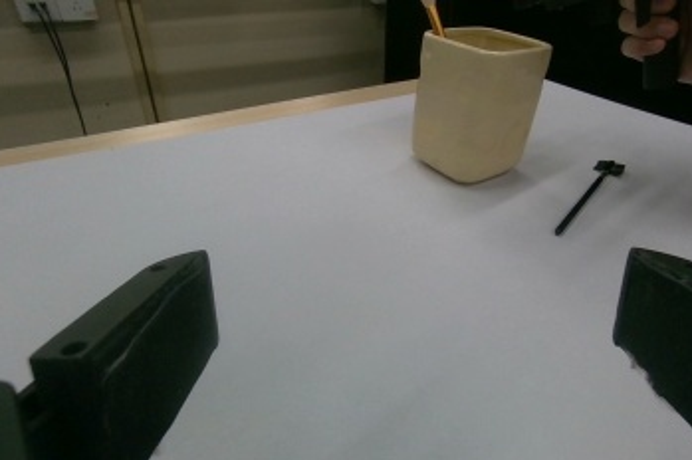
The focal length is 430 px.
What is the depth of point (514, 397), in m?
0.203
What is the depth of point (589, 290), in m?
0.270
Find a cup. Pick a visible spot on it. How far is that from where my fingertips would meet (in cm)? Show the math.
Where the fingertips would meet: at (410, 266), depth: about 11.4 cm
Cup: at (484, 64), depth: about 30.8 cm
Ahead = object depth - fingertip depth = 30.8 - 11.4 = 19.4 cm
Right of the fingertips: about 7.0 cm
Down from the fingertips: about -13.2 cm
Straight-line distance = sqrt(ahead^2 + right^2 + down^2) = sqrt(19.4^2 + 7.0^2 + (-13.2)^2) = 24.5 cm
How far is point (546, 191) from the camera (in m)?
0.373
